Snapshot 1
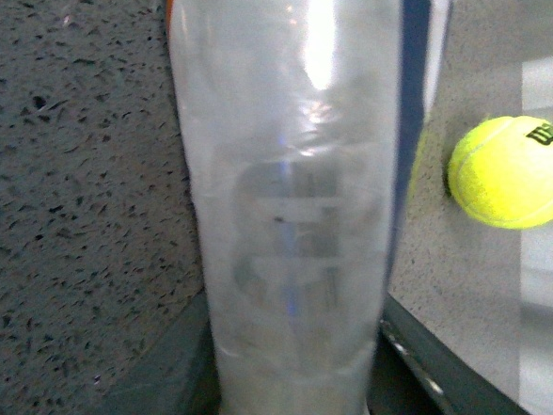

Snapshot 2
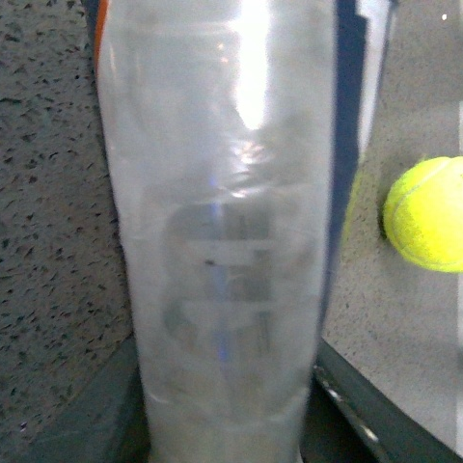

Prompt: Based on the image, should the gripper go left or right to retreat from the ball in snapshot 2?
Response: left

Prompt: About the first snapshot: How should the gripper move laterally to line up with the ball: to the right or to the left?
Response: right

